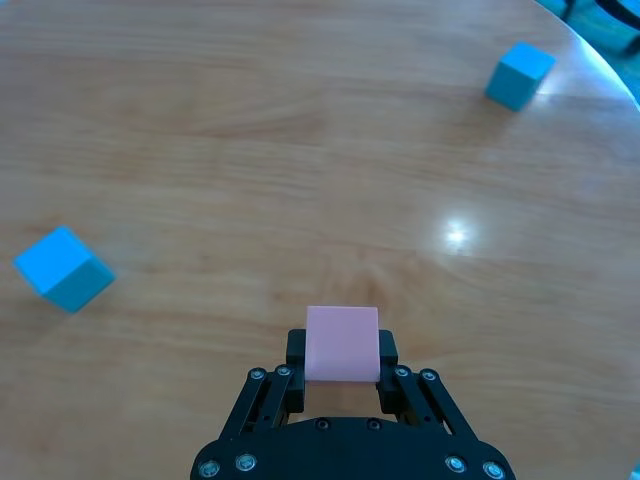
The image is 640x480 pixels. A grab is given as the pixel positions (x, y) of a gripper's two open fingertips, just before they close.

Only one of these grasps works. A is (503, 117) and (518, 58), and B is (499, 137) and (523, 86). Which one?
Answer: A

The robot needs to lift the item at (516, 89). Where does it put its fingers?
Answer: [[484, 70], [546, 103]]

